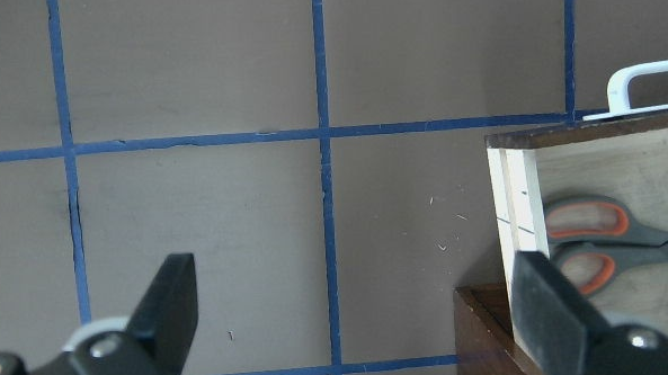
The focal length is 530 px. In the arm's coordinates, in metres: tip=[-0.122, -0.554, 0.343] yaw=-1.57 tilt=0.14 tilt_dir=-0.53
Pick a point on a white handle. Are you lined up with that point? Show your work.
White handle: pixel (618, 99)
Going straight down, the gripper lands at: (312, 138)
Error right in the image ~ 0.205 m
Error up in the image ~ 0.038 m
Image right, in the arm's axes = (cos(yaw), sin(yaw)) = (cos(-1.57), sin(-1.57)) = (0.001, -1.000)
Image up, in the arm's axes = (-sin(yaw), cos(yaw)) = (1.000, 0.001)
Move = error right * image right + error up * image up = 0.205 * (0.001, -1.000) + 0.038 * (1.000, 0.001) = (0.038, -0.205) m
New position = tip + move = (-0.122, -0.554) + (0.038, -0.205) = (-0.084, -0.759) m
Length of the move = sqrt(0.038**2 + (-0.205)**2) = 0.208 m
Lined up (within 0.02 m)? 0.208 >= 0.02, so no
